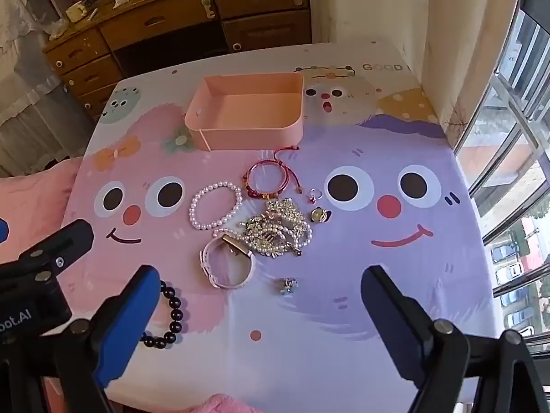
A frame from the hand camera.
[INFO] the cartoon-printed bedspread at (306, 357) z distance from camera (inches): 10.3
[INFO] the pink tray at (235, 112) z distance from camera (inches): 18.0
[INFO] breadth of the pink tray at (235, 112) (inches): 7.2
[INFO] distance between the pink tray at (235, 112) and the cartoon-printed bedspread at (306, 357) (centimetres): 38.1
